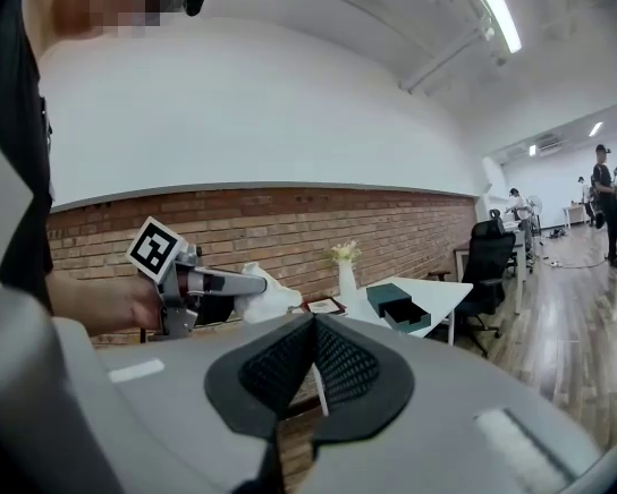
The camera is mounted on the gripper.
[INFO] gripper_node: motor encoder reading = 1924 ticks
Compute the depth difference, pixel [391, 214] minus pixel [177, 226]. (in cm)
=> 53.7 centimetres
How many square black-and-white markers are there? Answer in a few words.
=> One marker
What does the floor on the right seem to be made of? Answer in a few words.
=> Wood planks
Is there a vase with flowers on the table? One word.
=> Yes
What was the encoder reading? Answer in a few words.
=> 1924 ticks
